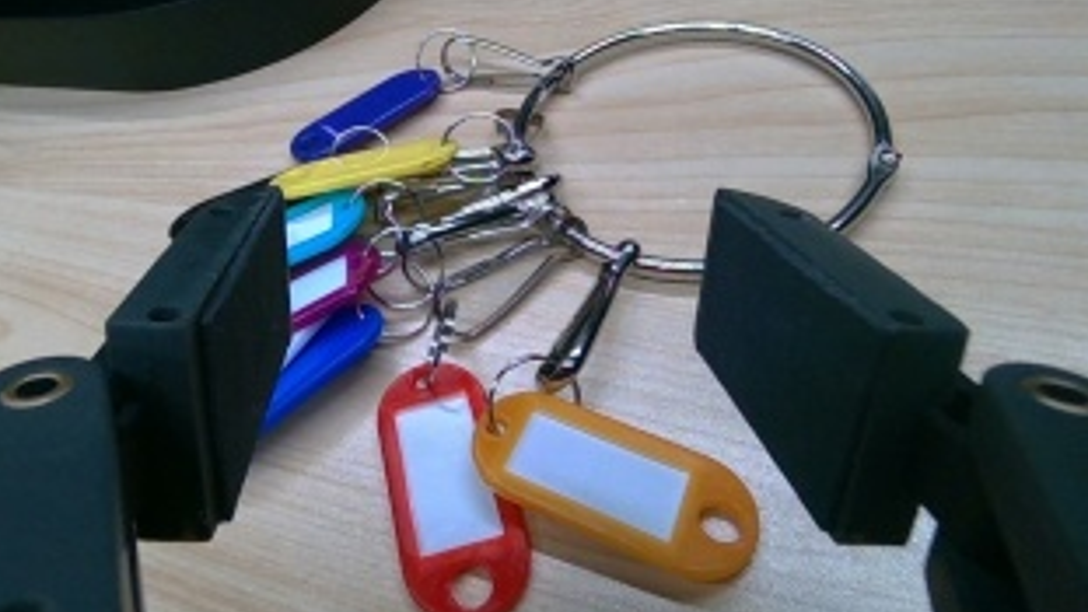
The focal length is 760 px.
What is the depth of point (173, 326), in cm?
6.7
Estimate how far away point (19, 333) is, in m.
0.187
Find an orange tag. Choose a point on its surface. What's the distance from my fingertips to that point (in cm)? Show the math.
Where the fingertips would meet: at (492, 260), depth ≈ 11.2 cm
Orange tag: at (571, 463), depth ≈ 12.7 cm
Forward = object depth − fingertip depth = 12.7 − 11.2 = 1.5 cm
Right of the fingertips ≈ 1.5 cm
Down from the fingertips ≈ 3.5 cm
Distance = √(forward² + right² + down²) = √(1.5² + 1.5² + 3.5²) = 4.1 cm
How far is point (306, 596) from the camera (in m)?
0.129
